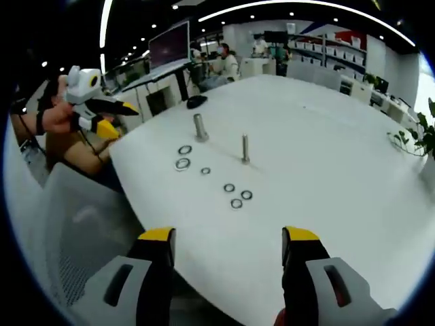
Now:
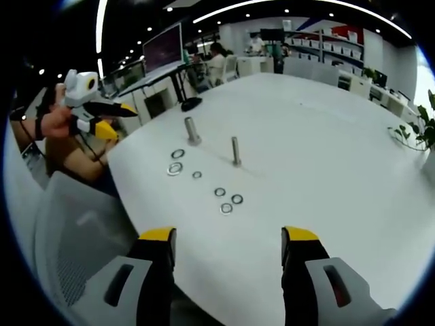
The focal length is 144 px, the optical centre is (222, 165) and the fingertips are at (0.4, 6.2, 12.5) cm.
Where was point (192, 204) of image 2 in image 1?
[201, 199]
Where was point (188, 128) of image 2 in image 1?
[197, 124]
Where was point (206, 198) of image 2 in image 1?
[214, 194]
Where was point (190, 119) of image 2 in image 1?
[199, 116]
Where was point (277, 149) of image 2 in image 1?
[283, 148]
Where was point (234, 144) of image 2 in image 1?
[244, 142]
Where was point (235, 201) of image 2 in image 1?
[244, 197]
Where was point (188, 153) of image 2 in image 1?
[195, 150]
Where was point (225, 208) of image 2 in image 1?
[236, 203]
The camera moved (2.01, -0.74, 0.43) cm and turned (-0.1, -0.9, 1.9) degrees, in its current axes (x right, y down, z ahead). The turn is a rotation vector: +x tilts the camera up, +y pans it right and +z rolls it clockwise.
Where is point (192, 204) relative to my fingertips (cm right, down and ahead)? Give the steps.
Same point in image 1: (201, 199)
Lens distortion: too large to triangulate
Depth by eye ≈ 22.5 cm
Right of the camera ≈ -4.9 cm
Down from the camera ≈ 6.4 cm
From the fingertips = (right, down, depth) - fingertips = (-4.9, 6.4, 22.5) - (0.4, 6.2, 12.5) = (-5.3, 0.2, 10.0) cm
Between the fingers? no
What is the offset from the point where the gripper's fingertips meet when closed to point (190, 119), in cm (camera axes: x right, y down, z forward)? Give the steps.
Same point in image 1: (199, 116)
Lens distortion: small
With the camera's turn undone = (199, 116) rotated by (0.1, 0.9, -1.9) degrees = (200, 117)
Disparity in x = 200 - 190 = 10 px
Pixels from centre = 200 - 222 = -22 px
Depth = (focal length × move right - pixels from centre × move ahead) / disparity = (144 × 2.01 - (-22) × 0.43) / 10 = (289.44 - (-9.46)) / 10 = 298.9 / 10 = 29.9 cm
Right of the camera ≈ -7.0 cm
Down from the camera ≈ -9.9 cm
From the fingertips = (right, down, depth) - fingertips = (-7.0, -9.9, 29.9) - (0.4, 6.2, 12.5) = (-7.4, -16.1, 17.4) cm
Between the fingers? no
